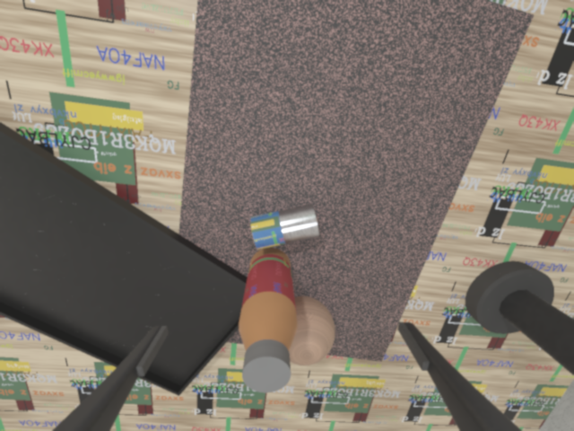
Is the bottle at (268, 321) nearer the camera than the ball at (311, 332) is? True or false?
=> true
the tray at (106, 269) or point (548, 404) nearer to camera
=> tray at (106, 269)
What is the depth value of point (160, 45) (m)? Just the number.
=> 0.203
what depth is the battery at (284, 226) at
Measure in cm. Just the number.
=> 22.5
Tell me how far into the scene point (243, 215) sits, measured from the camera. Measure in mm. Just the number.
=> 253
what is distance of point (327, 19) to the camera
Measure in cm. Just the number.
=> 20.1
